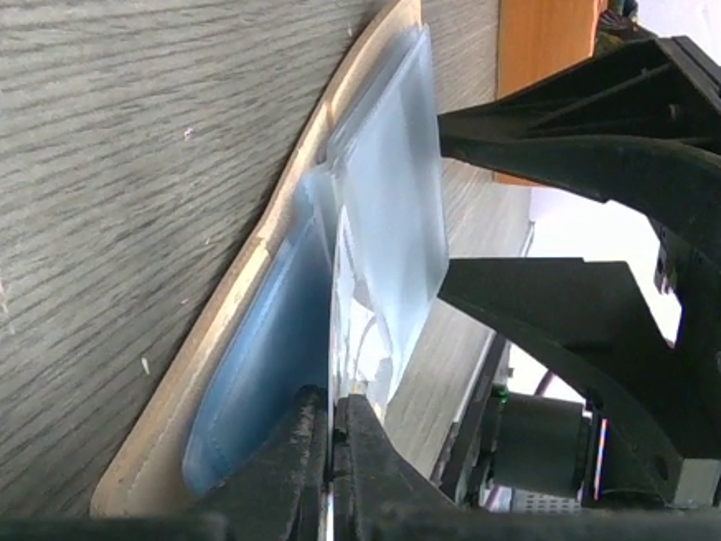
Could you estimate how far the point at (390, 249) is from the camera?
19.3 centimetres
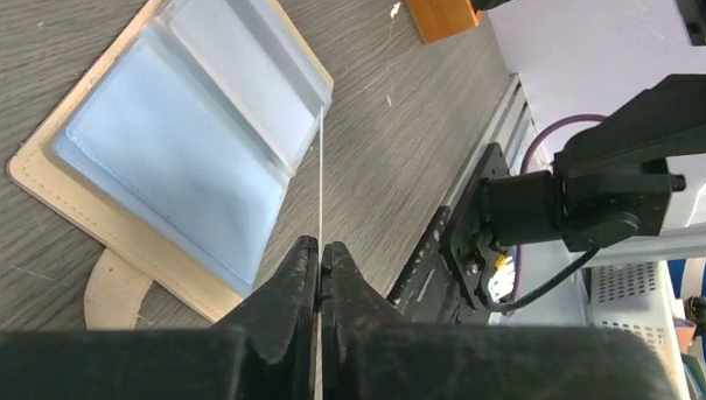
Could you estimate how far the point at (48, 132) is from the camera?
15.6 centimetres
